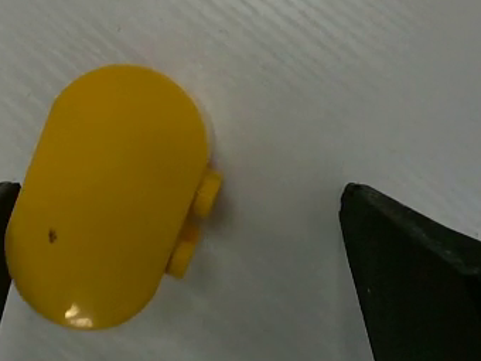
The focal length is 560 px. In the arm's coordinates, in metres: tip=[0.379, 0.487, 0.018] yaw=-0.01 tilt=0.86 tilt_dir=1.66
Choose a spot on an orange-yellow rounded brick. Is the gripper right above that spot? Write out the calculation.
Orange-yellow rounded brick: pixel (108, 194)
Where the gripper would land: (179, 196)
Gap right in the image ≈ -0.013 m
Gap up in the image ≈ 0.004 m
Image right, in the arm's axes = (cos(yaw), sin(yaw)) = (cos(-0.01), sin(-0.01)) = (1.000, -0.010)
Image up, in the arm's axes = (-sin(yaw), cos(yaw)) = (0.010, 1.000)
Move = gap right × image right + gap up × image up = -0.013 × (1.000, -0.010) + 0.004 × (0.010, 1.000) = (-0.013, 0.004) m
Goal = tip + move = (0.379, 0.487) + (-0.013, 0.004) = (0.366, 0.491) m
Distance to move = √((-0.013)² + 0.004²) = 0.014 m
Lined up (within 0.02 m)? 0.014 < 0.02, so yes
